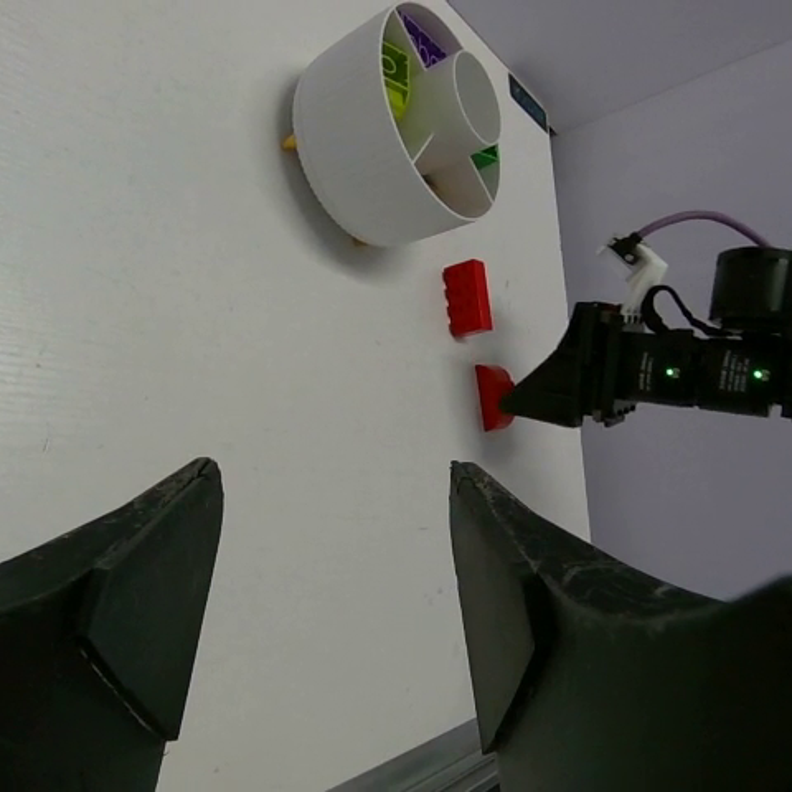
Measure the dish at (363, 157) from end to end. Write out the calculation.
Real size ~ 13.8 cm
Endpoints: (349, 33), (450, 228)
Apparent size = sqrt((450 - 349)**2 + (228 - 33)**2) = 220 px
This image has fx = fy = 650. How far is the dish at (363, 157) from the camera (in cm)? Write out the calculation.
Depth = focal length * real size / apparent size = 650 * 13.8 / 220 = 40.8 cm
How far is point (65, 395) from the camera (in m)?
0.30
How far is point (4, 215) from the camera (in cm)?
29.5
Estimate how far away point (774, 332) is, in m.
0.46
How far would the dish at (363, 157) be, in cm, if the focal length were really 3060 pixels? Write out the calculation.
Depth = focal length * real size / apparent size = 3060 * 13.8 / 220 = 191.9 cm
